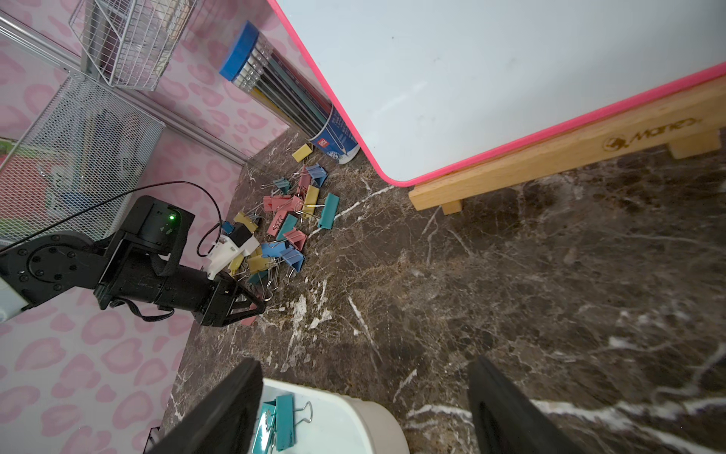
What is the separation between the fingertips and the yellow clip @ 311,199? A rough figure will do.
About 37 cm.
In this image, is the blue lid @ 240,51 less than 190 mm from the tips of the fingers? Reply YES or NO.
NO.
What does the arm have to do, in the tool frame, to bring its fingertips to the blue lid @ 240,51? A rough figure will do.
Left: 14 cm, up: 13 cm and forward: 27 cm.
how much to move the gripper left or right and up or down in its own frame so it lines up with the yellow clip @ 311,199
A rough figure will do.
Left: 9 cm and down: 7 cm.
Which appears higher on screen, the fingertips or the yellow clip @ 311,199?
The yellow clip @ 311,199.
